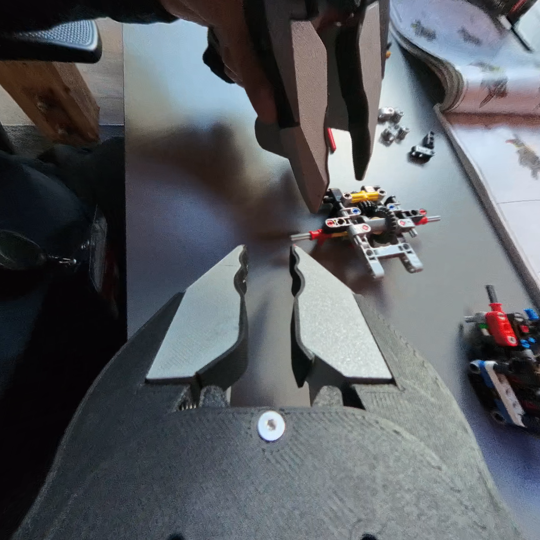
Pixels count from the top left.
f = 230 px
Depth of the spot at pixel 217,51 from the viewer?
16.7 cm
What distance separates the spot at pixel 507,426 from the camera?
16.0 cm
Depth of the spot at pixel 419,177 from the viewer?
22.7 cm
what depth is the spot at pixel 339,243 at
18.5 cm
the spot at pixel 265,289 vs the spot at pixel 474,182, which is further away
the spot at pixel 474,182
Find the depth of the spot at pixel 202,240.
16.6 cm
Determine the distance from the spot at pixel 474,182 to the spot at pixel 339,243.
17.8 cm
